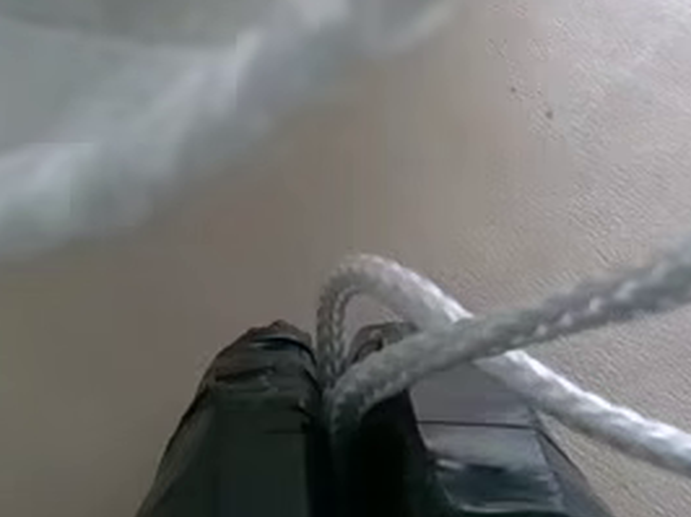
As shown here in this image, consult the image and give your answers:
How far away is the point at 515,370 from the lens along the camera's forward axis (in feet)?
0.25

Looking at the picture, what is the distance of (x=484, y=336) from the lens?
0.233 feet

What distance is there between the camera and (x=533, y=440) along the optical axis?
7.0 centimetres

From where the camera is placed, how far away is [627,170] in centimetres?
13.7

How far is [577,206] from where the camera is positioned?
13.2 centimetres

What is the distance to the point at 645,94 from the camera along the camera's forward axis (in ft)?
0.48

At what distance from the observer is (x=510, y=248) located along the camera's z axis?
0.415ft

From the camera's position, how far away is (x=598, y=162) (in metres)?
0.14

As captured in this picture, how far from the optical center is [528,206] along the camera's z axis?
0.432ft
